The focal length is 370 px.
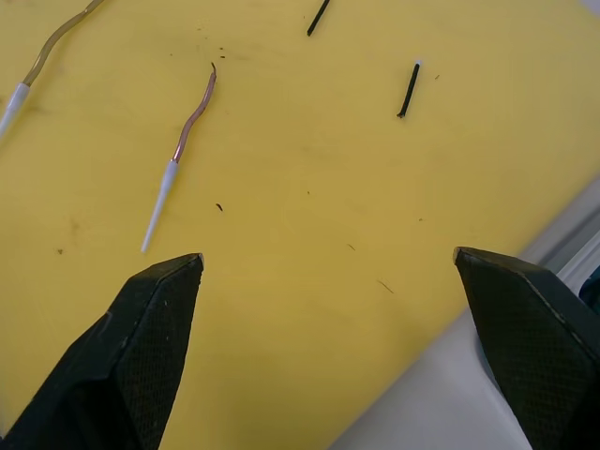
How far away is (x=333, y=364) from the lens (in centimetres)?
15.1

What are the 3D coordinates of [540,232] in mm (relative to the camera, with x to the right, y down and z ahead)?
(140, 6, 211)

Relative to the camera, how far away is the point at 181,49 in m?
0.205

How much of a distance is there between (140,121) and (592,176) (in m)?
0.284

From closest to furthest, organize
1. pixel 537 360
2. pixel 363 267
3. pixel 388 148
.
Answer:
pixel 537 360 → pixel 363 267 → pixel 388 148

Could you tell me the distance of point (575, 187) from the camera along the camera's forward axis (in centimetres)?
23.3

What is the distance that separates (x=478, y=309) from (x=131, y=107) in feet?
0.582

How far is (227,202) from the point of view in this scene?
171 mm

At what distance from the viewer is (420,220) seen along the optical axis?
0.192 m

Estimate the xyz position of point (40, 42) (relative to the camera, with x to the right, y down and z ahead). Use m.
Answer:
(-0.134, -0.093, 0.187)

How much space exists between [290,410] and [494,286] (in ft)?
0.306

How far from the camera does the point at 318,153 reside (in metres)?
0.196

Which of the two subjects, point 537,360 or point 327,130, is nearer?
point 537,360

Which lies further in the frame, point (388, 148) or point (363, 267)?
point (388, 148)

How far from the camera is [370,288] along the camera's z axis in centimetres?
17.0

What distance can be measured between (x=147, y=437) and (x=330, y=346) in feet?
0.323

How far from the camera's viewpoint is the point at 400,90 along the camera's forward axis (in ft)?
0.761

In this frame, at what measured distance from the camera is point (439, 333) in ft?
0.555

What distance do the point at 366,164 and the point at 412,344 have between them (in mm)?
95

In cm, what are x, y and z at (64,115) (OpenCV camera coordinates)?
(-11.3, -5.1, 17.3)

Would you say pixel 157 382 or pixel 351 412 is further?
pixel 351 412

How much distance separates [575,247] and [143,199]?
0.231 meters

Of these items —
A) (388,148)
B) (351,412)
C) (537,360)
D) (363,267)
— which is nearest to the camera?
(537,360)
